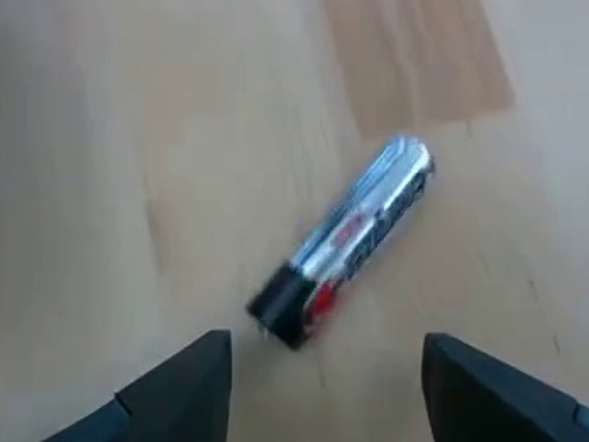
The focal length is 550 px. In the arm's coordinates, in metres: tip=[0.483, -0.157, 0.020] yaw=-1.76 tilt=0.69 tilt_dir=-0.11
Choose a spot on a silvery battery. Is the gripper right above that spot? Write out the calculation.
Silvery battery: pixel (346, 246)
Where the gripper would land: (331, 368)
Gap right in the picture ~ 0.004 m
Gap up in the picture ~ 0.023 m
Picture right, in the arm's axes = (cos(yaw), sin(yaw)) = (cos(-1.76), sin(-1.76)) = (-0.188, -0.982)
Picture up, in the arm's axes = (-sin(yaw), cos(yaw)) = (0.982, -0.188)
Move = gap right * picture right + gap up * picture up = 0.004 * (-0.188, -0.982) + 0.023 * (0.982, -0.188) = (0.022, -0.008) m
New position = tip + move = (0.483, -0.157) + (0.022, -0.008) = (0.505, -0.165) m
Distance to move = sqrt(0.022**2 + (-0.008)**2) = 0.023 m
Lined up (within 0.02 m)? 0.023 >= 0.02, so no
